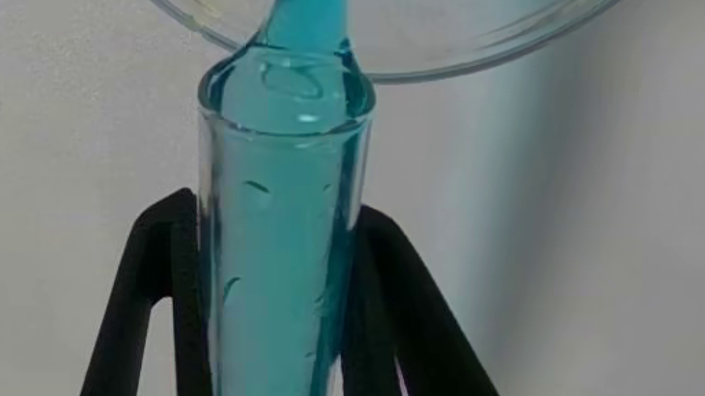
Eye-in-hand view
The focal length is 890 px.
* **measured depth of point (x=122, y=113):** 202 millimeters.
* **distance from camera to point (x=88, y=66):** 194 millimeters.
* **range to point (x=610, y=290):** 220 millimeters.
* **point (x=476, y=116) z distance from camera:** 192 millimeters.
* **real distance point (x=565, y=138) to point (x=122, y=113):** 97 millimeters.
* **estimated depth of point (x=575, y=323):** 230 millimeters.
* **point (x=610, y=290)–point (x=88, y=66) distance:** 132 millimeters.
